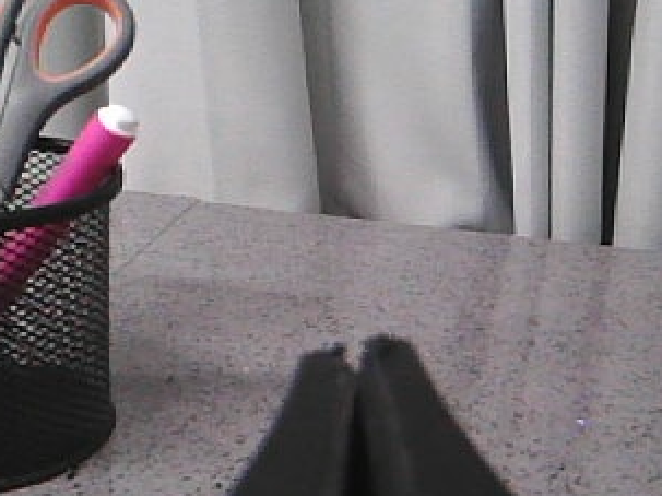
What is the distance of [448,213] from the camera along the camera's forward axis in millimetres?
650

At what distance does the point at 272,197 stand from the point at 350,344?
187mm

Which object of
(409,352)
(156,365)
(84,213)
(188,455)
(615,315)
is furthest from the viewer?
(615,315)

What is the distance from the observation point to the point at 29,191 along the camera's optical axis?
1.345ft

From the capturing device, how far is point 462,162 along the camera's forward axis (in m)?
0.632

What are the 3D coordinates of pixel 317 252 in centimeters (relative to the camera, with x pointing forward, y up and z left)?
(57.0, -0.2, 0.7)

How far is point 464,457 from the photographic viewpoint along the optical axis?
89 mm

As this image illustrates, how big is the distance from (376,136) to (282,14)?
0.313ft

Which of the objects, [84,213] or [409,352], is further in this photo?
[84,213]

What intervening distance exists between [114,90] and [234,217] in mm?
114

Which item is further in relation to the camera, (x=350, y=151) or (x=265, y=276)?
(x=350, y=151)

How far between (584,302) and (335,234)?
0.146m

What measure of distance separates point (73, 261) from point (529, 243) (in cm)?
30.1

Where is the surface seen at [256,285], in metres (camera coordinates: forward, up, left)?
(0.529, -0.018, 0.036)

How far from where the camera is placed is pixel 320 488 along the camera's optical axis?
0.085 meters

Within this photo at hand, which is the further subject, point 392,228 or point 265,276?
point 392,228

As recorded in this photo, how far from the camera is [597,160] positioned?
59.7cm

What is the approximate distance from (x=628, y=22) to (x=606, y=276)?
142 mm

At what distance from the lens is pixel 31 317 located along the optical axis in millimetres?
361

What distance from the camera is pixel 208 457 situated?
1.267ft

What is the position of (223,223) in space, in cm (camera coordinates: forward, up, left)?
(60.7, 1.4, 6.0)

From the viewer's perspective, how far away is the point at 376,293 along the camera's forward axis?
1.720ft

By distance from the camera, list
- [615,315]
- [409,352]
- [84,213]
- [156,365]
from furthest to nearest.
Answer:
[615,315]
[156,365]
[84,213]
[409,352]
